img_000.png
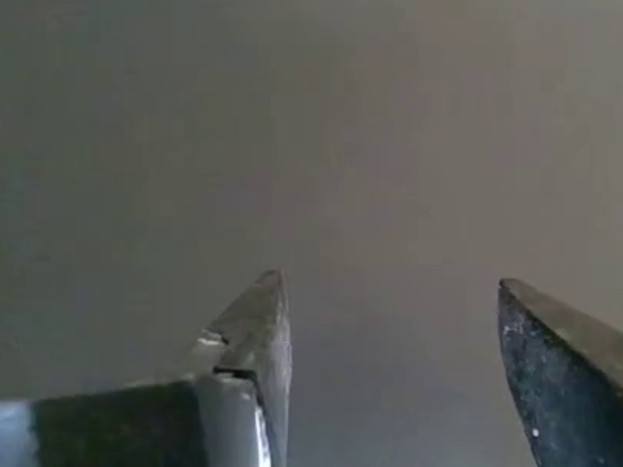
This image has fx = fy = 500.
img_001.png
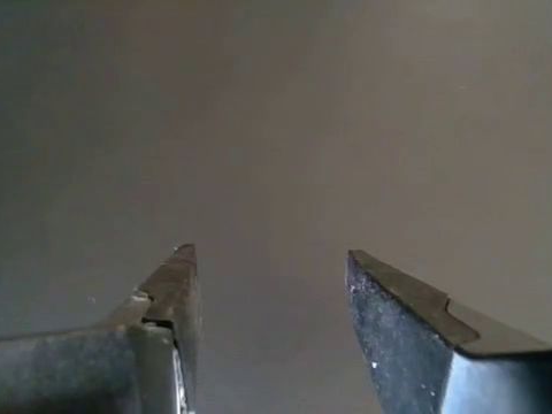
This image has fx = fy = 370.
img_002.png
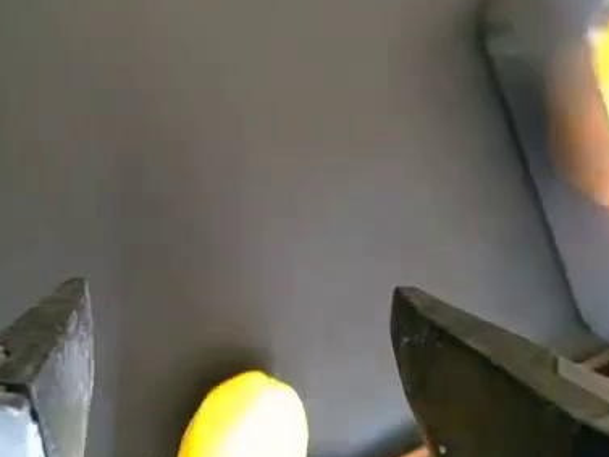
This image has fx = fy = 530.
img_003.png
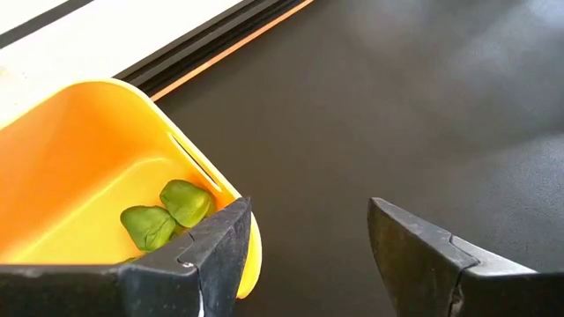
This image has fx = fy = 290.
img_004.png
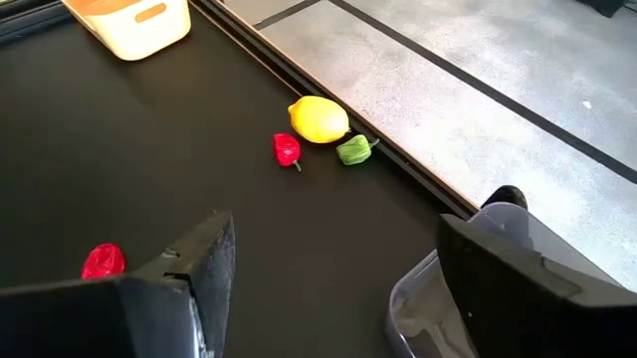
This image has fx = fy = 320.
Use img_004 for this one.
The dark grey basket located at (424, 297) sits 286 mm from the camera.
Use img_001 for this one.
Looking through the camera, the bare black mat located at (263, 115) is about 243 mm away.
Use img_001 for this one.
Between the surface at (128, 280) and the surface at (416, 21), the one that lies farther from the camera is the surface at (416, 21).
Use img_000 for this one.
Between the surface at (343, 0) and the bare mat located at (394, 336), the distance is 159 mm.
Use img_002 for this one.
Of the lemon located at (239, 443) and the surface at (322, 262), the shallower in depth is the lemon located at (239, 443).
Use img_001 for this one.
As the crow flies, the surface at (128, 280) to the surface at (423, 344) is 193 mm.
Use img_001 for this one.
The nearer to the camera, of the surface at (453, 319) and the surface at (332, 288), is the surface at (453, 319).
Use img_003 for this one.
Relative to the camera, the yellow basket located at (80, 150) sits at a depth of 183 mm.
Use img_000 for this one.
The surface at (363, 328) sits 197 mm from the camera.
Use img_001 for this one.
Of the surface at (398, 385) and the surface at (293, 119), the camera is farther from the surface at (293, 119).
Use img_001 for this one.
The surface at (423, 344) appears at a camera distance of 65 mm.
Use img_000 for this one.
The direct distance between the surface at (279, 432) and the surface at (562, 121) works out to 193 mm.
